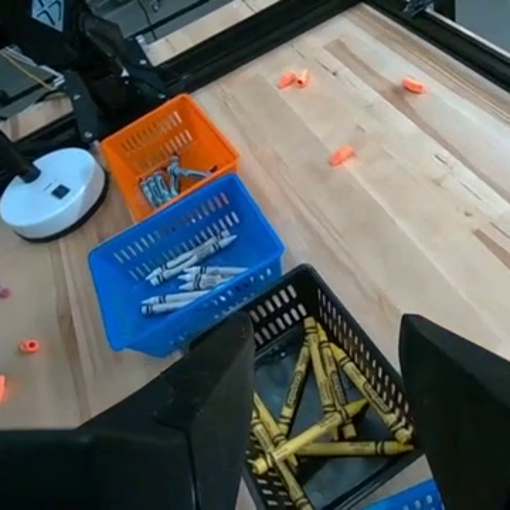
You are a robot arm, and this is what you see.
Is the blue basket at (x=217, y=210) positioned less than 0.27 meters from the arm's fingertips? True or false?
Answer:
False
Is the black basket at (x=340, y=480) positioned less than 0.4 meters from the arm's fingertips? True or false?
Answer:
True
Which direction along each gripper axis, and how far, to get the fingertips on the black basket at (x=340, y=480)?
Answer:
Right by 0.022 meters; down by 0.194 meters; forward by 0.138 meters
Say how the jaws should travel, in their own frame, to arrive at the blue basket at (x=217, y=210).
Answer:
Left by 0.081 meters; down by 0.058 meters; forward by 0.327 meters
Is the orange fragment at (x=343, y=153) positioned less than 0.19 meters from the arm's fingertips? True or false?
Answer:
False
